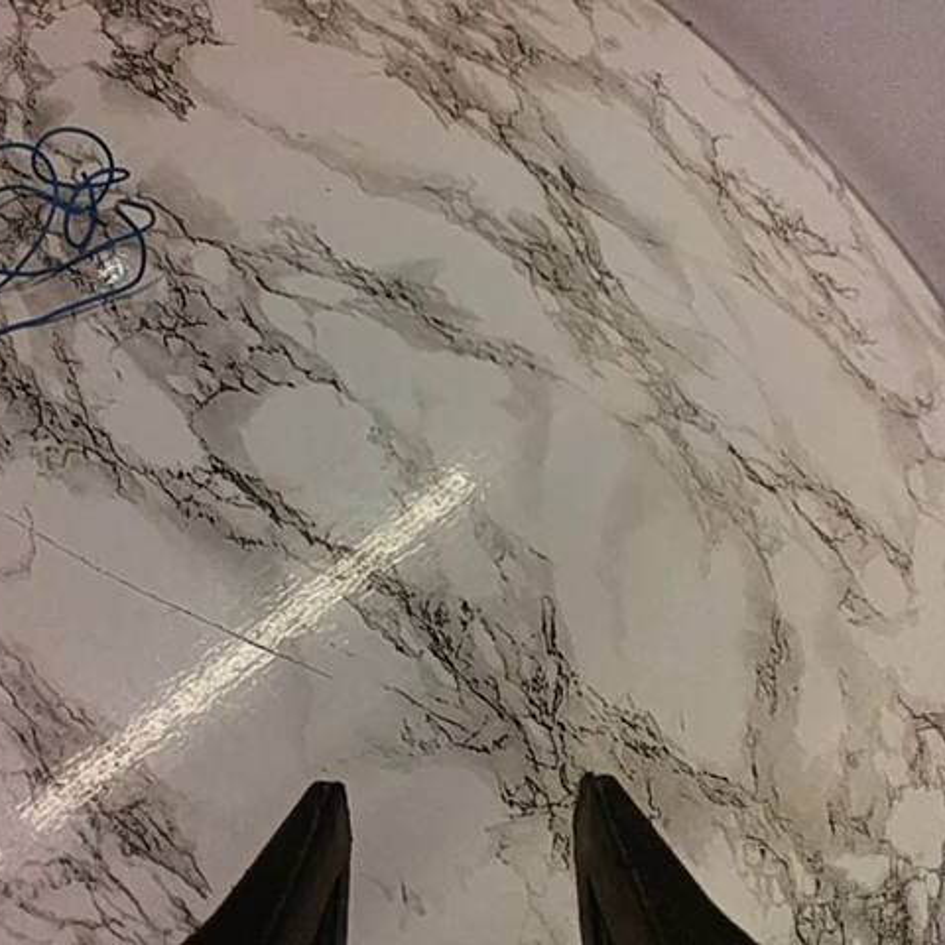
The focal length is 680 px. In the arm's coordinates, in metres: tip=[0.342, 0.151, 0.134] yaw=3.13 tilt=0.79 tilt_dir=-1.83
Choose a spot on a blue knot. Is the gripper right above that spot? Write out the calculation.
Blue knot: at (42, 215)
Going straight down, the gripper lands at: (368, 740)
Error right in the picture ≈ -0.145 m
Error up in the picture ≈ 0.192 m
Picture right, in the arm's axes = (cos(yaw), sin(yaw)) = (cos(3.13), sin(3.13)) = (-1.000, 0.012)
Picture up, in the arm's axes = (-sin(yaw), cos(yaw)) = (-0.012, -1.000)
Move = error right · picture right + error up · picture up = -0.145 · (-1.000, 0.012) + 0.192 · (-0.012, -1.000) = (0.143, -0.194) m
Target = tip + move = (0.342, 0.151) + (0.143, -0.194) = (0.485, -0.043) m
Distance to move = √(0.143² + (-0.194)²) = 0.241 m
Lined up (within 0.02 m)? 0.241 ≥ 0.02, so no
